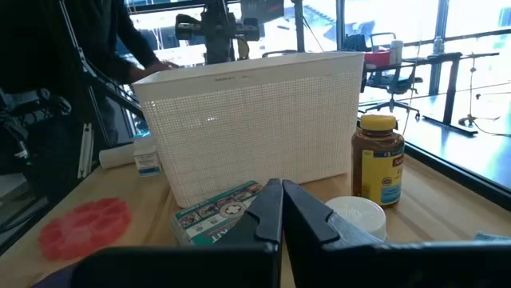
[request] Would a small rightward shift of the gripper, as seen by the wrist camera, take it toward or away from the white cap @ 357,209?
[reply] toward
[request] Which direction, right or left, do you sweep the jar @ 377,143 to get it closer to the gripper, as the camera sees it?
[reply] left
